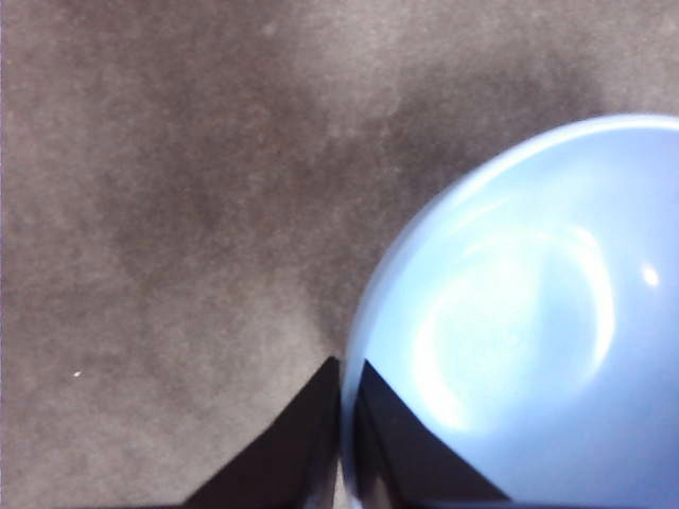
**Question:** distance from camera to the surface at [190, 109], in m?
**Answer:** 0.149 m

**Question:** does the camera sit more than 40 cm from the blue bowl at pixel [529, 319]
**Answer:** No

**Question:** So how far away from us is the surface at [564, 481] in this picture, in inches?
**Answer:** 5.9 in

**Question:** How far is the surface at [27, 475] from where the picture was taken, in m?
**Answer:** 0.145 m

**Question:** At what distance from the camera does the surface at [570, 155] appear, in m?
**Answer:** 0.123 m

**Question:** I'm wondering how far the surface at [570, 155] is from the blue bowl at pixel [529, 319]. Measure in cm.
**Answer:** 5.7 cm

